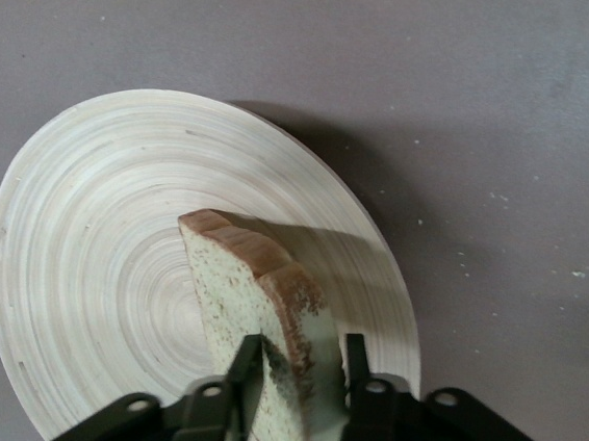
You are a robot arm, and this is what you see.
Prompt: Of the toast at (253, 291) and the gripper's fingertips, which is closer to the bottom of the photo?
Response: The gripper's fingertips are closer to the bottom edge than the toast at (253, 291).

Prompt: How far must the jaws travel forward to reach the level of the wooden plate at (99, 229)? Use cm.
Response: That'd be 10.7 cm.

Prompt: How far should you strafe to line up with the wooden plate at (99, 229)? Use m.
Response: Roughly 0.140 m to the left for the wooden plate at (99, 229).

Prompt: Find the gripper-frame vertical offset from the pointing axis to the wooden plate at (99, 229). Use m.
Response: For the arm to point straight at the wooden plate at (99, 229), its up/down shift in the gripper's own frame is 0.035 m up.

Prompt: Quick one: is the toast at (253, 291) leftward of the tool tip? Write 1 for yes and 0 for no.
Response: 1

